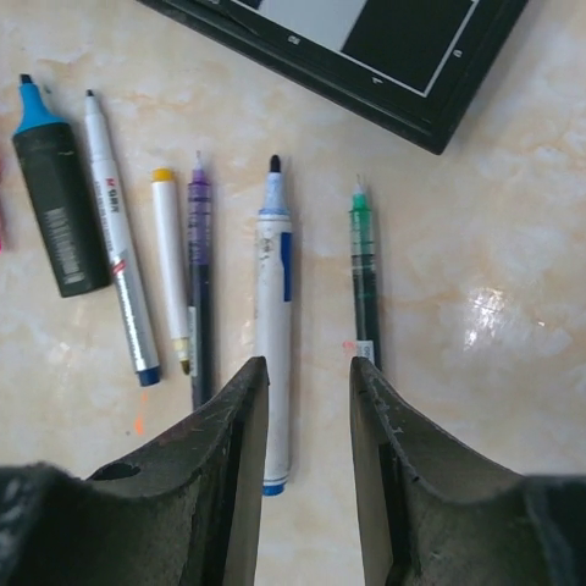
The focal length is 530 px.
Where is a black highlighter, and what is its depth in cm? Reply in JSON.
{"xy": [44, 139], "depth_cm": 22.5}
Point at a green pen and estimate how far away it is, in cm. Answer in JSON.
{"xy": [364, 269], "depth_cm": 21.0}
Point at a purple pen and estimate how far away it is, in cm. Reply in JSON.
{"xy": [199, 189], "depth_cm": 22.2}
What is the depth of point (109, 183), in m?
0.228
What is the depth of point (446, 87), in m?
0.187
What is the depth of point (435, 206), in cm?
21.0
